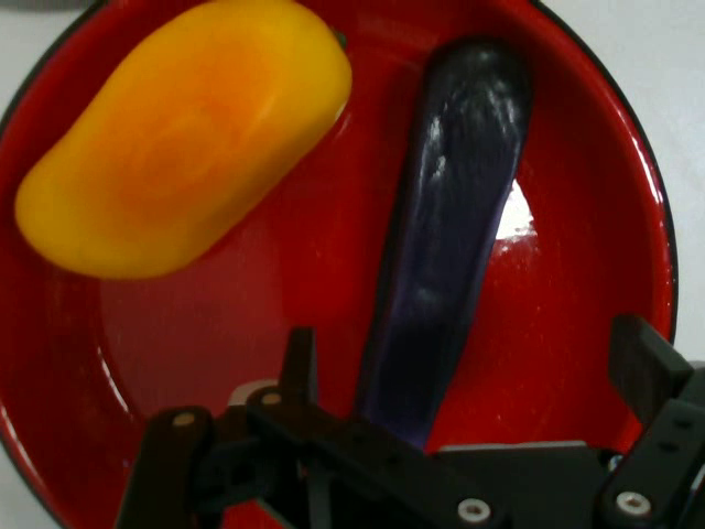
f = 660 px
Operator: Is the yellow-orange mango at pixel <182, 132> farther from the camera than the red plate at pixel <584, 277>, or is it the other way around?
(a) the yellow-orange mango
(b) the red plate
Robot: (b)
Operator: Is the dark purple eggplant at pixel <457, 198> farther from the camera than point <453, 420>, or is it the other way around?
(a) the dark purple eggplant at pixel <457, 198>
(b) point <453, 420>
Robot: (b)
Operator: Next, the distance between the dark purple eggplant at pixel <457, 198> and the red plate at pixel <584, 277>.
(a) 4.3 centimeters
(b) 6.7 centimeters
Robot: (b)
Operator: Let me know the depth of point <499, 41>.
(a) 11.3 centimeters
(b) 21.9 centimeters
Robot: (b)
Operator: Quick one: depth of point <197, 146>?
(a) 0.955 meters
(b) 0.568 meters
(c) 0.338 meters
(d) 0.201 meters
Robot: (d)
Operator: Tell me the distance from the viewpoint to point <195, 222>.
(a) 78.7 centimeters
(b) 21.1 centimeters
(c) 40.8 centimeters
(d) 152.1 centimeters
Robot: (b)
